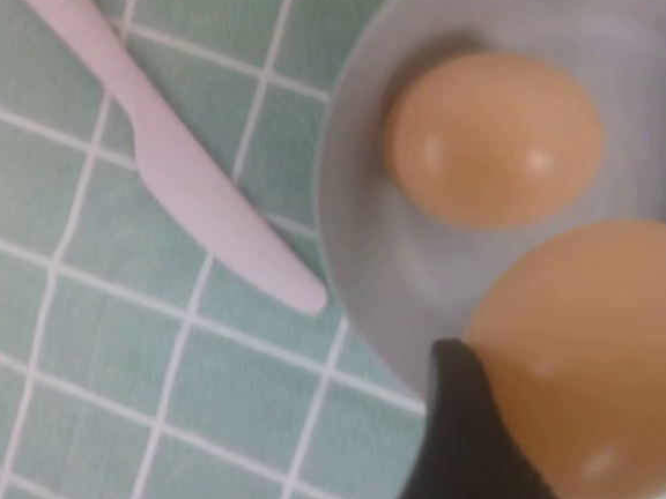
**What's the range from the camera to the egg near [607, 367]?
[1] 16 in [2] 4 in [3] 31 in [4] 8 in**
[2] 4 in

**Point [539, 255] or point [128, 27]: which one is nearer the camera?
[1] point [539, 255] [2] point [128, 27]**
[1] point [539, 255]

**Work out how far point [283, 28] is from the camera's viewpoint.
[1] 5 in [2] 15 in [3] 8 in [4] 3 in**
[3] 8 in

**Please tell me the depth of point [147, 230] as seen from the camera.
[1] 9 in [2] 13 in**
[1] 9 in

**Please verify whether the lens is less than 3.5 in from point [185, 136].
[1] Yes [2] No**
[2] No

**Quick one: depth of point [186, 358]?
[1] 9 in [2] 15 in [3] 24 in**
[1] 9 in

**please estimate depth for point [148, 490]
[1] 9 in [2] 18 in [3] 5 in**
[1] 9 in

